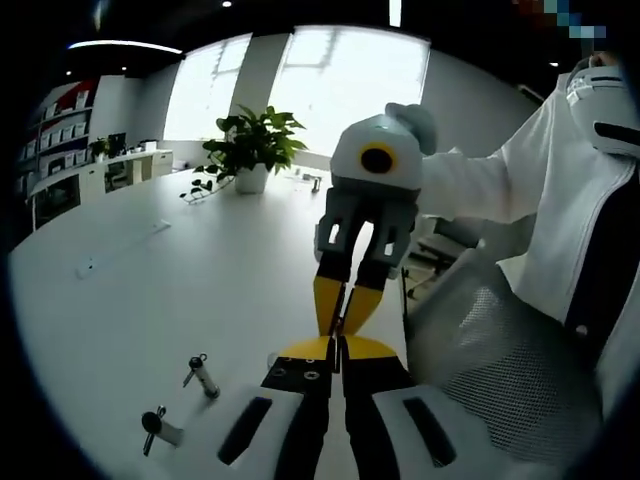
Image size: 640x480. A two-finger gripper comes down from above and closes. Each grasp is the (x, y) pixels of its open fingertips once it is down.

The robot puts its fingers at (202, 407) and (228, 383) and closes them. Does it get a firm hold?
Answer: No

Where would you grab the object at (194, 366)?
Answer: [[196, 355], [210, 403]]

